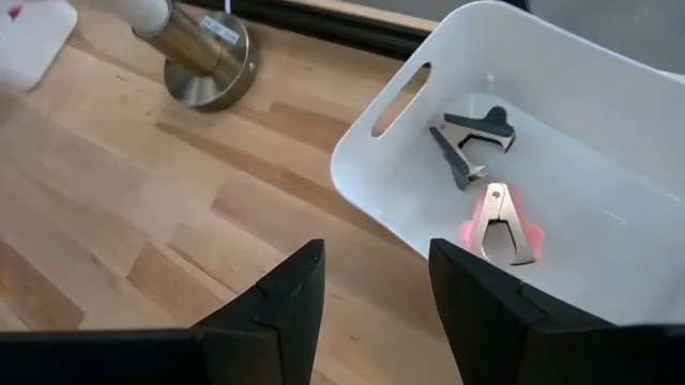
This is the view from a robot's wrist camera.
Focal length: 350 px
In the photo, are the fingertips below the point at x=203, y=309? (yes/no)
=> No.
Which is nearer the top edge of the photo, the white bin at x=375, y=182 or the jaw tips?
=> The white bin at x=375, y=182 is nearer the top of the photo than the jaw tips.
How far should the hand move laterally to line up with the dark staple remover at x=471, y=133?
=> Probably 7.2 centimeters to the right.
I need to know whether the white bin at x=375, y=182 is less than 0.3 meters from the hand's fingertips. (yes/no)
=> yes
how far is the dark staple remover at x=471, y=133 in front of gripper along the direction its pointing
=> 13.8 centimeters more.
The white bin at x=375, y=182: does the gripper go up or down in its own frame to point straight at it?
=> Go down.
